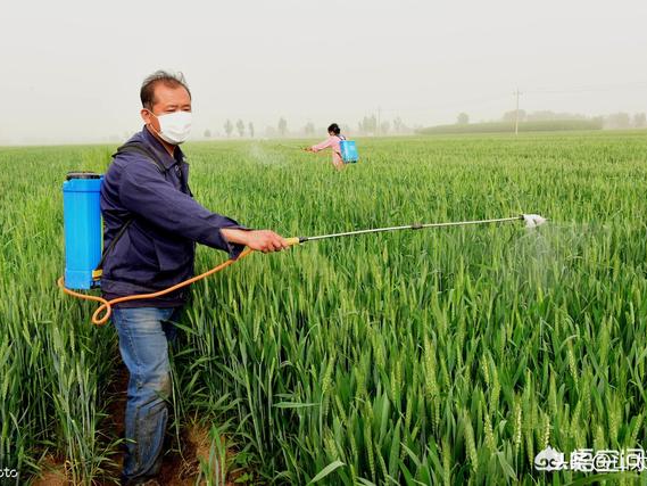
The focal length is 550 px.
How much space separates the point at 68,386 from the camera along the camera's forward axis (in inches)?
78.9

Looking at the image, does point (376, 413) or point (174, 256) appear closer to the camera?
point (376, 413)

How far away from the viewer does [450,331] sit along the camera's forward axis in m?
2.01

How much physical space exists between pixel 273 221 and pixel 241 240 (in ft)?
8.25

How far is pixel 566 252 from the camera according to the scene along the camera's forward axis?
10.2ft

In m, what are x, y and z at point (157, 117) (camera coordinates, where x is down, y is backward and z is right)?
(-0.50, -2.22, -0.67)

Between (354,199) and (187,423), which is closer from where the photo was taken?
(187,423)

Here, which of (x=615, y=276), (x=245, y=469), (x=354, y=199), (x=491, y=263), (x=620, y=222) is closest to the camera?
(x=245, y=469)

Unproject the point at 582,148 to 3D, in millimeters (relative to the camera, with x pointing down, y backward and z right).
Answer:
(-2874, -16871, 7892)

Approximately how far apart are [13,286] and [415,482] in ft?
6.81

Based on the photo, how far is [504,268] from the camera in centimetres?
259

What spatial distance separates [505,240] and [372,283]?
112 cm

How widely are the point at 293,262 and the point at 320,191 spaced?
10.1 ft

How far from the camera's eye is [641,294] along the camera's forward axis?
93.1 inches

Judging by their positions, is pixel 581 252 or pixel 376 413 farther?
pixel 581 252

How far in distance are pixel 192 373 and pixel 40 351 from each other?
66 cm

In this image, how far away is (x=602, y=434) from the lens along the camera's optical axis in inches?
44.8

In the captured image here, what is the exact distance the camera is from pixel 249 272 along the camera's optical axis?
2.69 meters

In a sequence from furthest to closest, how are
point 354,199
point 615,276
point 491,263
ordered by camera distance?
1. point 354,199
2. point 491,263
3. point 615,276

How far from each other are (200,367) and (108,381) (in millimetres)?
513

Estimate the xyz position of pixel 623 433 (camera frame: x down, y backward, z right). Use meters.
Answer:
(0.47, -1.38, 0.74)

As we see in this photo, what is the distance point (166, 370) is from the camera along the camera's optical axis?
219 cm

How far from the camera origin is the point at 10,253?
12.5 ft
